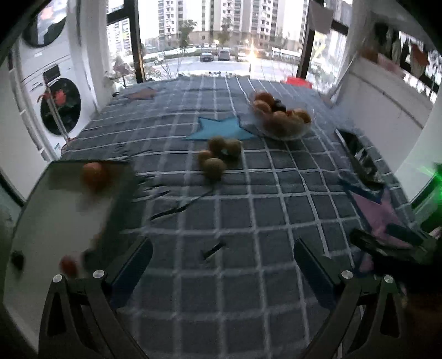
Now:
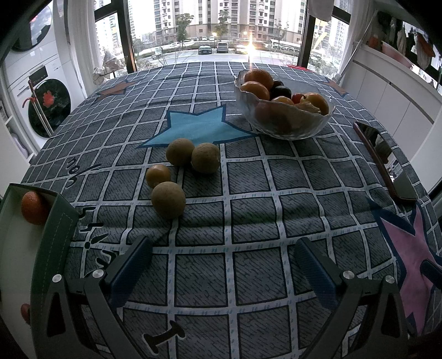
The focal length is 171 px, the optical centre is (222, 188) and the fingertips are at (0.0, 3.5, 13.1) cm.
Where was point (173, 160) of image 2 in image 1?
[212, 148]
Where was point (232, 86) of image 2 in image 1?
[243, 101]
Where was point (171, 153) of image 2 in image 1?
[211, 144]
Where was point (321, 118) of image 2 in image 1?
[304, 126]
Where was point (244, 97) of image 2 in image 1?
[256, 112]
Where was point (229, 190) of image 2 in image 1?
[247, 167]
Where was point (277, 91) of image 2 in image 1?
[276, 108]
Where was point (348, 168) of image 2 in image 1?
[324, 158]
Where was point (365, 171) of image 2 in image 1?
[337, 160]
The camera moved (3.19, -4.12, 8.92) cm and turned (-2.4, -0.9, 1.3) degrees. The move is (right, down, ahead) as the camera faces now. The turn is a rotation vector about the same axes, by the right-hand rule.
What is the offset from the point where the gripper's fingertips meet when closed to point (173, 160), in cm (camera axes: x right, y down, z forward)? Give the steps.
Same point in image 1: (212, 148)
Lens distortion: small
Corrected for the turn = (212, 148) rotated by (2.4, 0.9, -1.3) degrees = (214, 141)
Shift in x = 214 - 173 = 41 px
Pixels from centre = 214 - 222 = -8 px
Depth = (focal length * move right - pixels from centre * move ahead) / shift = (171 * 3.19 - (-8) * 8.92) / 41 = (545.49 - (-71.36)) / 41 = 616.85 / 41 = 15.0 cm
Right of the camera: about -4.4 cm
Down from the camera: about -2.6 cm
From the fingertips = (right, down, depth) - fingertips = (-4.4, -2.6, 15.0) - (0.0, 3.5, 13.1) = (-4.4, -6.1, 1.9) cm
If I closed now, would that point be between the fingertips? no
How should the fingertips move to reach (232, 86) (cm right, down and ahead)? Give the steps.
Same point in image 1: (243, 101)
Lens distortion: too large to triangulate
Estimated depth: about 27.7 cm
Right of the camera: about 1.9 cm
Down from the camera: about -19.0 cm
From the fingertips = (right, down, depth) - fingertips = (1.9, -19.0, 27.7) - (0.0, 3.5, 13.1) = (1.9, -22.5, 14.6) cm
If I closed now, would that point be between the fingertips? no
